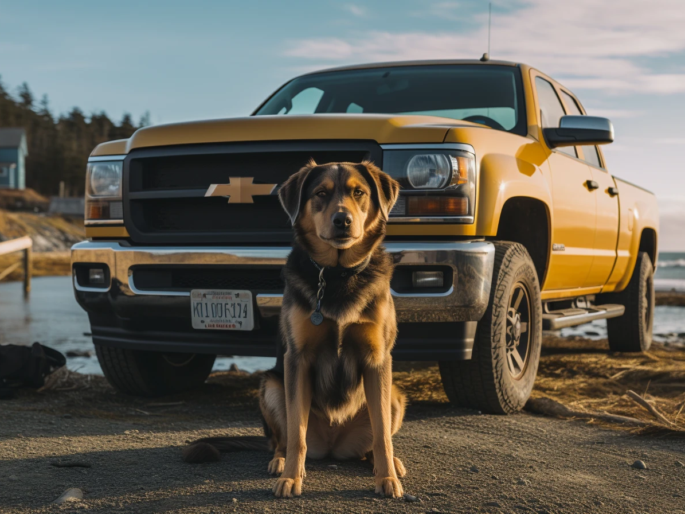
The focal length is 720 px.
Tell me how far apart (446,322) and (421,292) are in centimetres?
24

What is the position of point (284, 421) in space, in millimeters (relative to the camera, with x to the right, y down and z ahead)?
(-257, 723, 3155)

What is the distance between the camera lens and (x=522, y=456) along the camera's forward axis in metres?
3.56

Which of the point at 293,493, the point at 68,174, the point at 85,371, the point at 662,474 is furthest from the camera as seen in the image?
the point at 68,174

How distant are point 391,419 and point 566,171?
3.04 metres

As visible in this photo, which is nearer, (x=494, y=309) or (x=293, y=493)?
(x=293, y=493)

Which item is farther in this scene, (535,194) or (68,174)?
(68,174)

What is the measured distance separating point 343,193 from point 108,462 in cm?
166

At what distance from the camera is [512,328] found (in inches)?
180

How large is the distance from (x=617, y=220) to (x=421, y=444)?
163 inches

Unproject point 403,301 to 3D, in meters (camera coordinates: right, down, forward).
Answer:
(0.33, 0.24, 3.87)

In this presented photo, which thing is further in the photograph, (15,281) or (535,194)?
(15,281)

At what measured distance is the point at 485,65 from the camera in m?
5.60

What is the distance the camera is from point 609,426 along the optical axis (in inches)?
174

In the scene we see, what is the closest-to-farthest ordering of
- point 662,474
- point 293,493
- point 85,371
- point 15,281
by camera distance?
point 293,493 < point 662,474 < point 85,371 < point 15,281

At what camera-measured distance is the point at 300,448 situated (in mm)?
2931

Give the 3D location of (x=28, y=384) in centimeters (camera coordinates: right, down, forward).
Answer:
(-222, 90, 506)

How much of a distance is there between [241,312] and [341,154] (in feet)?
3.51

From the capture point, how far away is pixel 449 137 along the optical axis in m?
3.98

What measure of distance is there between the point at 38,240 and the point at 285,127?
136 ft

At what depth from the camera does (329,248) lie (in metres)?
3.21

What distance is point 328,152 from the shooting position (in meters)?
4.05

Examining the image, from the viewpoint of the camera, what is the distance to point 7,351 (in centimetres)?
493
